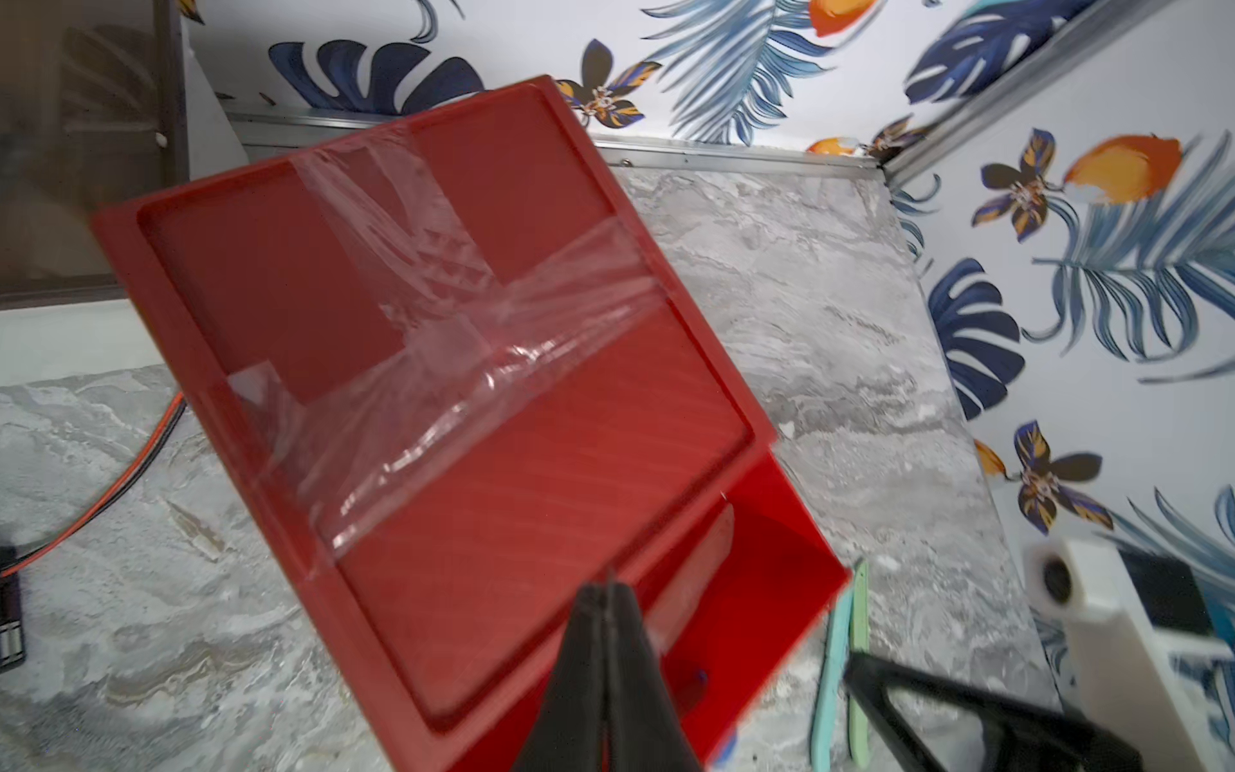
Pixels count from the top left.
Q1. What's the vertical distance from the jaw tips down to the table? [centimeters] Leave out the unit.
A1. 29.3

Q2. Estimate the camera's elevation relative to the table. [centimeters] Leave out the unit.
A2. 39.3

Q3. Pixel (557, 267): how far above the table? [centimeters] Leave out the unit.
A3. 22.1

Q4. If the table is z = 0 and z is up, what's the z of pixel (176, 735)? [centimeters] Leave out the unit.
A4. 0.0

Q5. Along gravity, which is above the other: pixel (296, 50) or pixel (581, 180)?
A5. pixel (581, 180)

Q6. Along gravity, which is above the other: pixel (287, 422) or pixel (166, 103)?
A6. pixel (287, 422)

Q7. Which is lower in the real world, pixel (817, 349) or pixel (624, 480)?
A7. pixel (817, 349)

